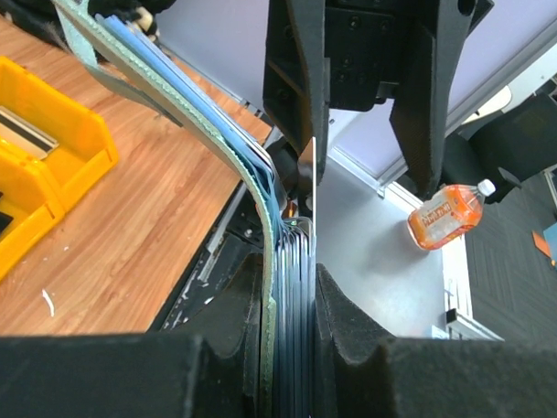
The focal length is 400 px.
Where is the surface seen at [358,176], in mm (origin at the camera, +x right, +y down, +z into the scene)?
(191, -79, 941)

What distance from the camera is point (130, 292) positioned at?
50.2 centimetres

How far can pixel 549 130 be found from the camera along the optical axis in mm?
2234

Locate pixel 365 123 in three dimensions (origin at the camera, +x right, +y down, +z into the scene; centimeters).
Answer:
(19.7, -19.2, 88.8)

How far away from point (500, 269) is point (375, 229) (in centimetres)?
240.1

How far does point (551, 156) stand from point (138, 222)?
2370 mm

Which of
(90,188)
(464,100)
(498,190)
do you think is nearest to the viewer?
(90,188)

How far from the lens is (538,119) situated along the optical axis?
7.612ft

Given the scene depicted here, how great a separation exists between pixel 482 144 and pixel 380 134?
6.497 feet

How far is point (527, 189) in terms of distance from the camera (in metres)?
4.082

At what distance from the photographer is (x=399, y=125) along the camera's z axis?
0.193 meters

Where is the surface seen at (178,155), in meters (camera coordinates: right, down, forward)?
(-0.168, -0.091, 0.675)

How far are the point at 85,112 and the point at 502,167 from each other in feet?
7.882

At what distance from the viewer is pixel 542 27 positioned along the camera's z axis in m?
0.672

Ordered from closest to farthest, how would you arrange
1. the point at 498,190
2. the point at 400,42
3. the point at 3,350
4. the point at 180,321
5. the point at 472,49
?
the point at 3,350 < the point at 400,42 < the point at 180,321 < the point at 472,49 < the point at 498,190

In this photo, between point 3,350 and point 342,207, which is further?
point 342,207

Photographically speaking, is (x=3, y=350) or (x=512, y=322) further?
(x=512, y=322)

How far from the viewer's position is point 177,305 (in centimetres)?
52.5

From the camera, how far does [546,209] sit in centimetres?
404.2

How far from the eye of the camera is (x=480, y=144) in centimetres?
253.8

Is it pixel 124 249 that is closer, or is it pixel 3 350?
pixel 3 350

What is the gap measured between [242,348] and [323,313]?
2.8cm

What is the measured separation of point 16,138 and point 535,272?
3536mm
